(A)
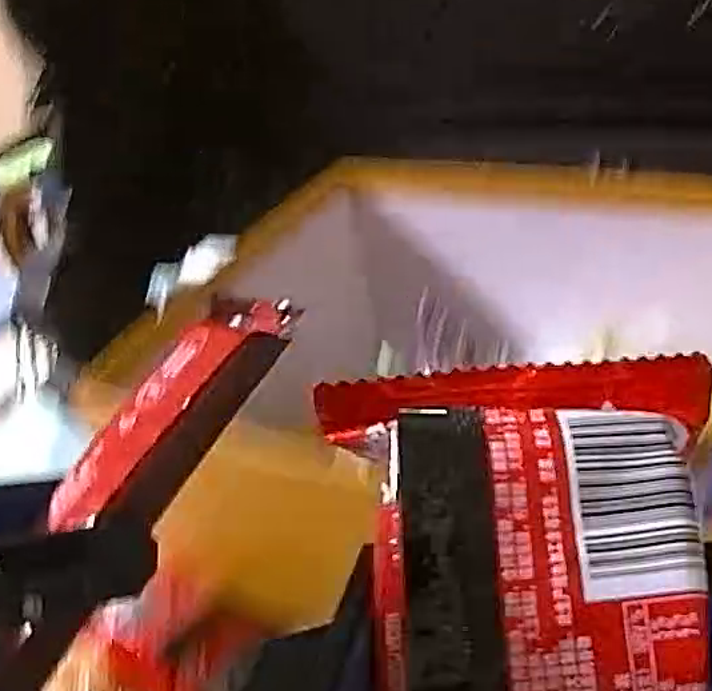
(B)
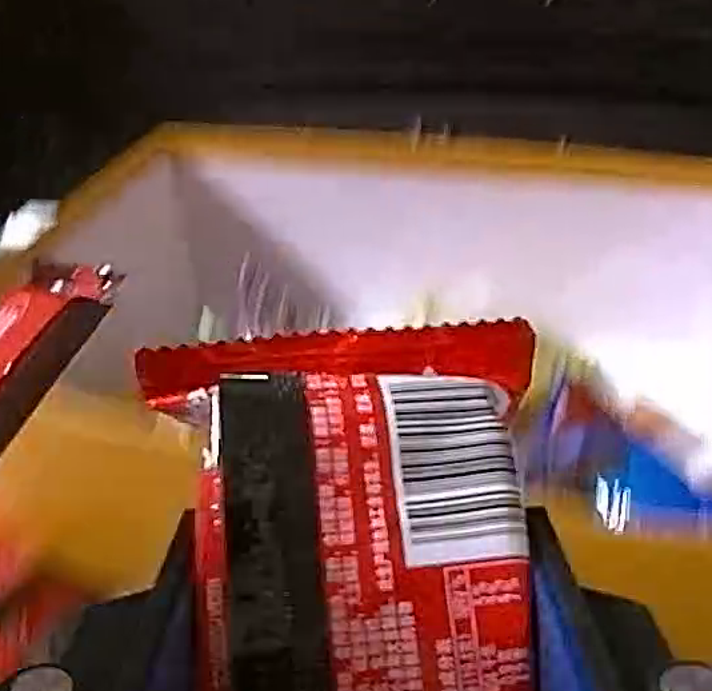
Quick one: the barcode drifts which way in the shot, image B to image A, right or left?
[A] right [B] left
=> A
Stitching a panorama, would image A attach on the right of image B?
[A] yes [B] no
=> B
